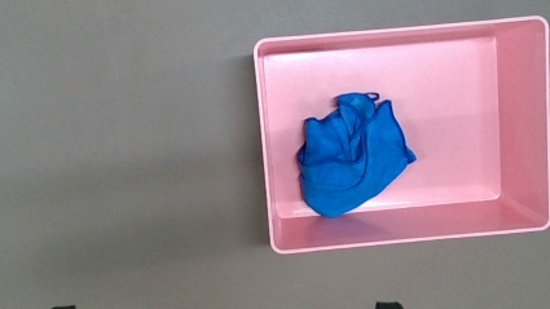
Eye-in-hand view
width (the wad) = 0.136 m.
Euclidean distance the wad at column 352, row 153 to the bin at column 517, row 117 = 0.206 m.
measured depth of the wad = 0.626 m.
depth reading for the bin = 0.612 m.
